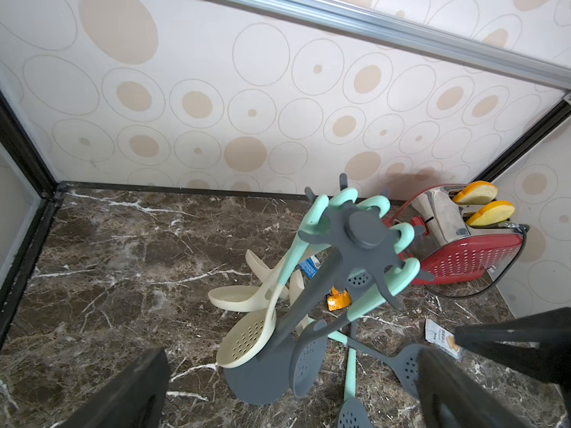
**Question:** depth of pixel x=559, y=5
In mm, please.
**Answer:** 464 millimetres.

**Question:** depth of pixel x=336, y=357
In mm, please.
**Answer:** 521 millimetres.

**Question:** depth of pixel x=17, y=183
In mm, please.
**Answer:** 537 millimetres.

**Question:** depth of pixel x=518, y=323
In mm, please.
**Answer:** 193 millimetres.

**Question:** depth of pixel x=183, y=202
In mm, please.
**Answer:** 635 millimetres.

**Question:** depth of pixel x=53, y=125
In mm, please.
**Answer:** 512 millimetres.

